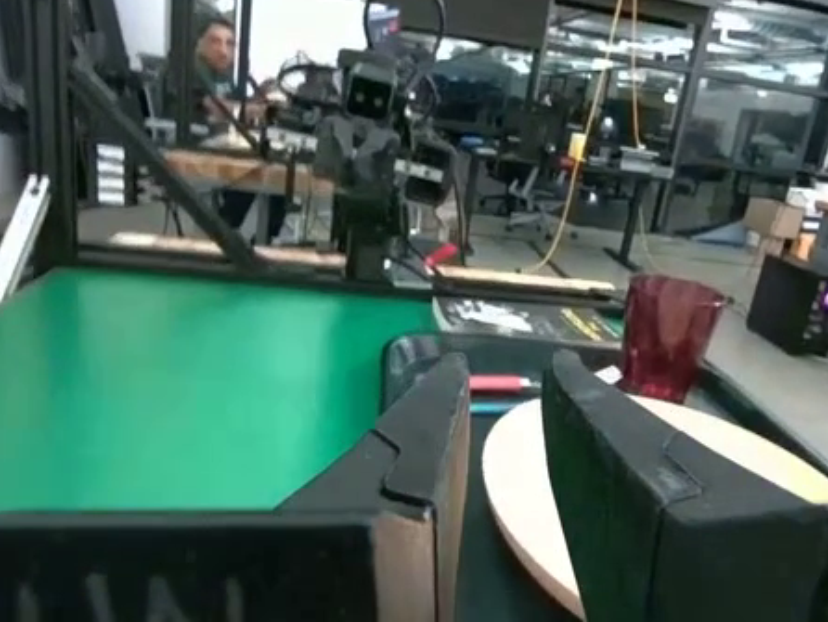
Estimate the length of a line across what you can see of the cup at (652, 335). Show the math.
Physical span ~ 7.2 cm
Edge pixels: (623, 329), (705, 346)
Apparent span = sqrt((705 - 623)**2 + (346 - 329)**2) = 84 px
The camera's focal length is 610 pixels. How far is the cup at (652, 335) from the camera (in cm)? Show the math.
Depth = focal length * physical span / apparent span = 610 * 7.2 / 84 = 52.3 cm
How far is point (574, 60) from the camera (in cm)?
477.5
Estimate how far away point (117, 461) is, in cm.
38.6
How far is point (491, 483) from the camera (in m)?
0.352
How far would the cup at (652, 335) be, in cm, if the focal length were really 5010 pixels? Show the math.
Depth = focal length * physical span / apparent span = 5010 * 7.2 / 84 = 429.4 cm
